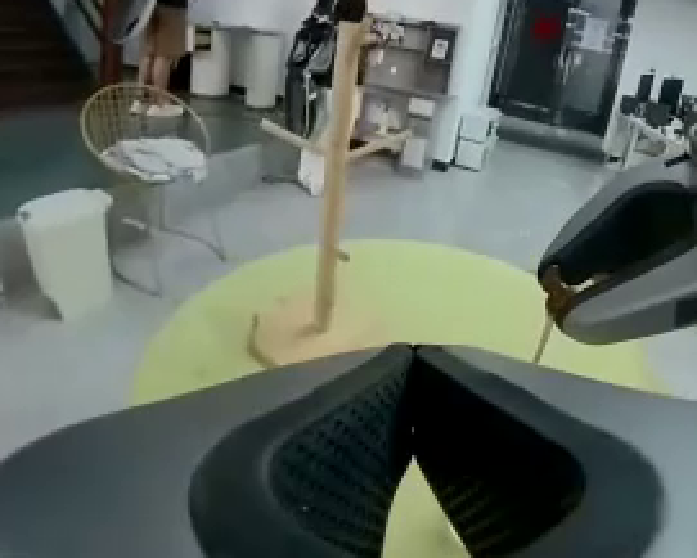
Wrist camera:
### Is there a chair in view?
Yes, there is a round-backed chair on the left.

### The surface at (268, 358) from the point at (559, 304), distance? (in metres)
Approximately 0.33 m.

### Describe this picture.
A gripper's dark jaws are in front of a wooden stand on a round yellow-green mat, with a second gripper at the right and a room with a chair, a white bin and shelves behind.

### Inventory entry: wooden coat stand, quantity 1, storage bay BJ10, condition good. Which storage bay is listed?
Storage bay BJ10.

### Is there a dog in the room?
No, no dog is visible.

